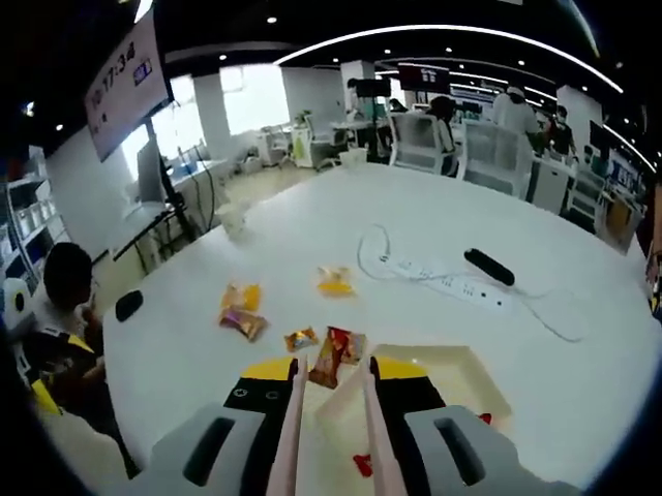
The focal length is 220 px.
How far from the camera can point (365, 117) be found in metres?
3.37

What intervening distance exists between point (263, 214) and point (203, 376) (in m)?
0.49

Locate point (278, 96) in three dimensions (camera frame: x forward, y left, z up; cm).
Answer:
(423.7, 138.4, 394.0)

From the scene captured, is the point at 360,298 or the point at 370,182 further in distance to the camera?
the point at 370,182

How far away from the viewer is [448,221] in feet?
1.63

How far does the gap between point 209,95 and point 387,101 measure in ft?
11.87

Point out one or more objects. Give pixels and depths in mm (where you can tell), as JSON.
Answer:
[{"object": "white power strip", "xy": [455, 285], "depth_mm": 335}, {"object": "long snack packet", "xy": [332, 355], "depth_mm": 257}, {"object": "red wrapper", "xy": [361, 464]}, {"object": "black remote", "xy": [488, 266], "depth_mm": 342}]

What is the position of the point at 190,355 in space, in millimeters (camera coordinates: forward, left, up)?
(270, 232, -162)

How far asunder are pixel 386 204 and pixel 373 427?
59.5 cm

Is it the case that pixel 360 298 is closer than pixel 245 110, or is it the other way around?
pixel 360 298

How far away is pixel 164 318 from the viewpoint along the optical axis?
0.33 m

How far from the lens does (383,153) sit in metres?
3.74

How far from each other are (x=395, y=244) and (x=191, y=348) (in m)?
0.43

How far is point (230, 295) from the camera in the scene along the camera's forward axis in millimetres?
360

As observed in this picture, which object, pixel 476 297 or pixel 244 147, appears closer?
pixel 476 297

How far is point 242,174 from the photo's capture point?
4.26 m

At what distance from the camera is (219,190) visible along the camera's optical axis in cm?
210.1

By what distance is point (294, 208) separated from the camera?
2.096ft
